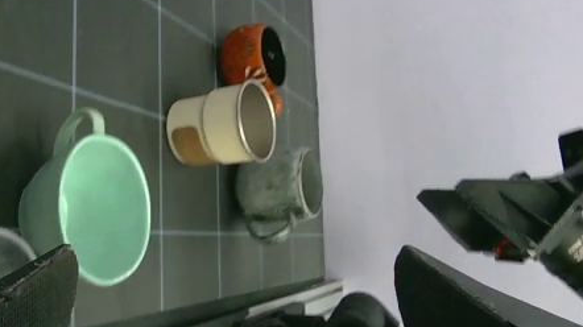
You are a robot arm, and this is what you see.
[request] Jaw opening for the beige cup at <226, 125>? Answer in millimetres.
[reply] 69mm
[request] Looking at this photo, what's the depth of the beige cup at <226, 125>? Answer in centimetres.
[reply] 46.0cm
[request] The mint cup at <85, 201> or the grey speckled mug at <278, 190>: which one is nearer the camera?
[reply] the mint cup
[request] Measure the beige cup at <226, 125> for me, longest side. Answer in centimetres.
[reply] 10.8cm
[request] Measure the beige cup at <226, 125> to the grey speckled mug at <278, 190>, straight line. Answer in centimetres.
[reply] 12.6cm
